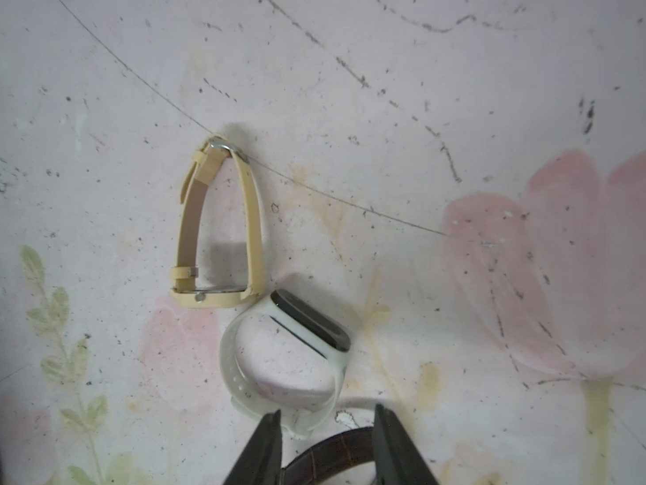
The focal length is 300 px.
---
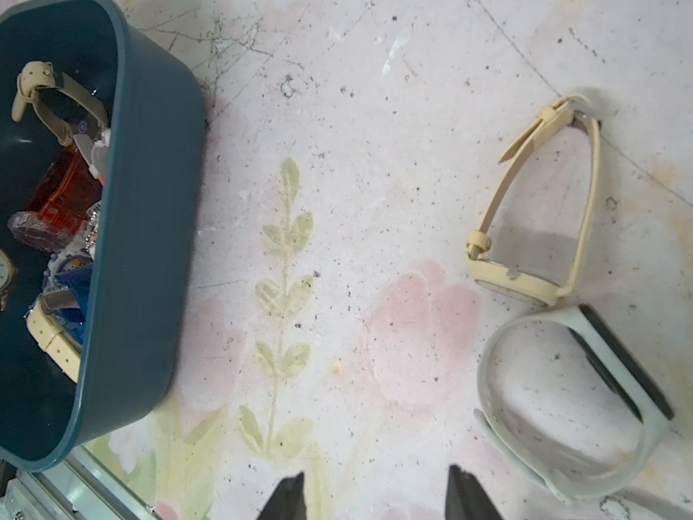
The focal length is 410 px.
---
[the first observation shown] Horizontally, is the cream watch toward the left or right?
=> Left
